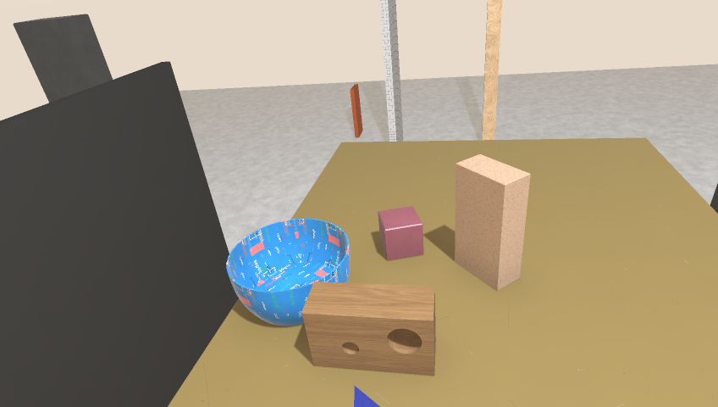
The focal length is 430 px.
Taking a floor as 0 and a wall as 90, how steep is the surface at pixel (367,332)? approximately 90 degrees
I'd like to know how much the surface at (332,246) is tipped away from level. approximately 78 degrees
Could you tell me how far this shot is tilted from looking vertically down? approximately 61 degrees
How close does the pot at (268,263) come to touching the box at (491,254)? approximately 11.8 centimetres
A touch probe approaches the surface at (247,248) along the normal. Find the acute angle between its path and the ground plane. approximately 3 degrees
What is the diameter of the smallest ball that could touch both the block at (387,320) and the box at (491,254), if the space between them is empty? approximately 9.3 centimetres
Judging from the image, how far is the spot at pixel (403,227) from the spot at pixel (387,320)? approximately 16.4 centimetres
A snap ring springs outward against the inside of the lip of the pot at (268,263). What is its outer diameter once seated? approximately 12.4 centimetres
